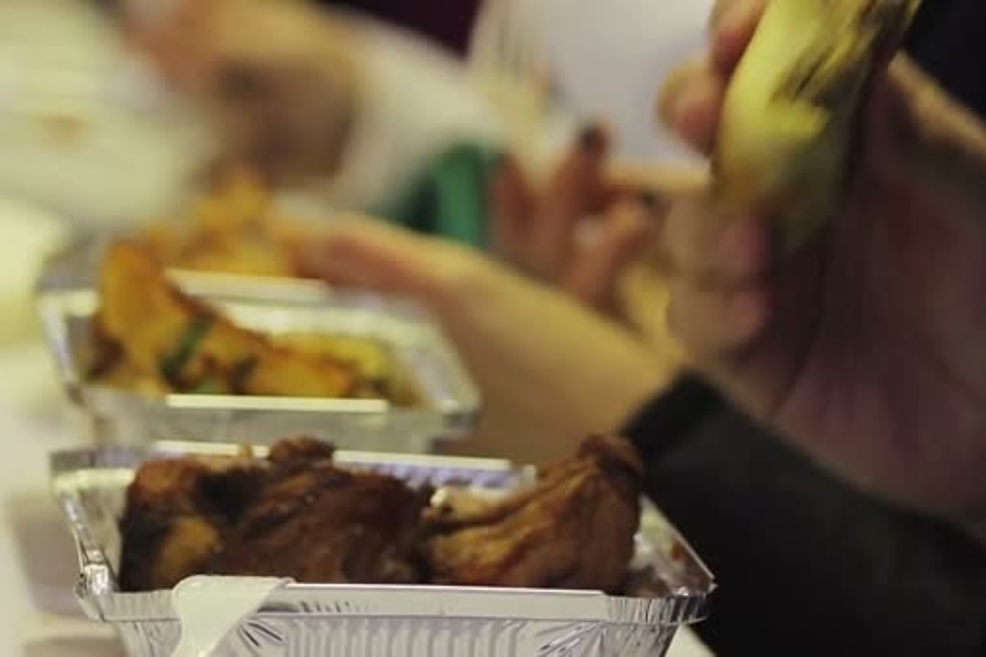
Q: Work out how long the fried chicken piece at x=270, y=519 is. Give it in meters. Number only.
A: 0.085
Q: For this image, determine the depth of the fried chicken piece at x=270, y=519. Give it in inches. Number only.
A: 28.1
